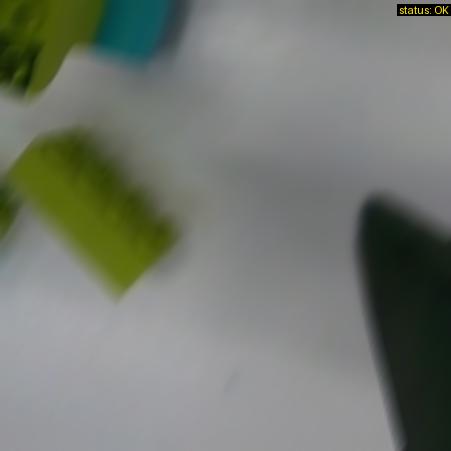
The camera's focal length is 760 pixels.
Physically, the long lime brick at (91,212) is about 6.3 cm in length.
